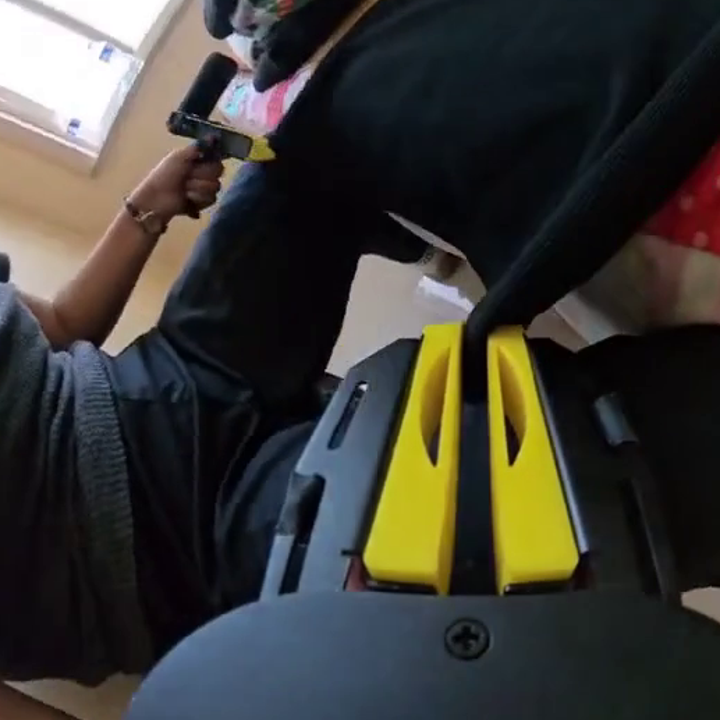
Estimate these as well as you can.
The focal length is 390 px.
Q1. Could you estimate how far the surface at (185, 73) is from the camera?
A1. Roughly 1426 millimetres.

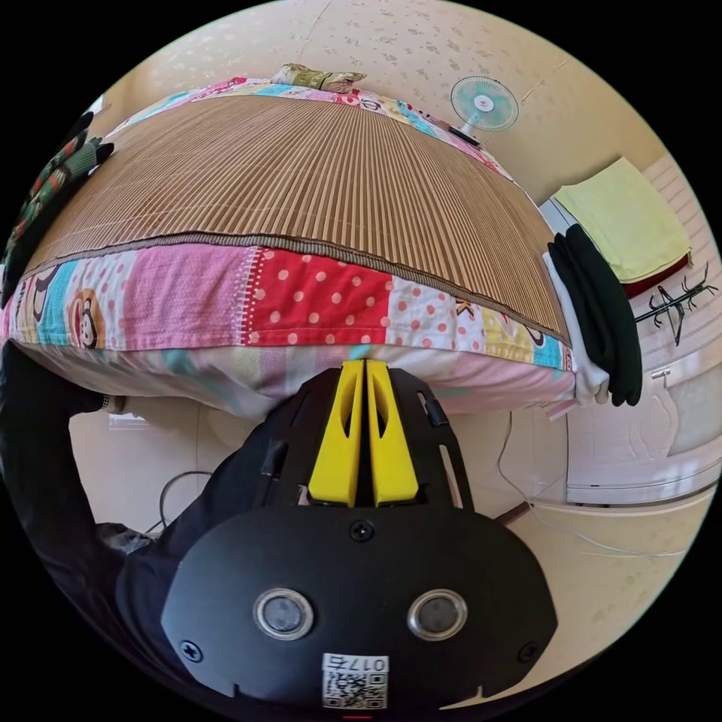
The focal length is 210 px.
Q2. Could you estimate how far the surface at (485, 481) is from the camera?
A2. Roughly 1030 millimetres.

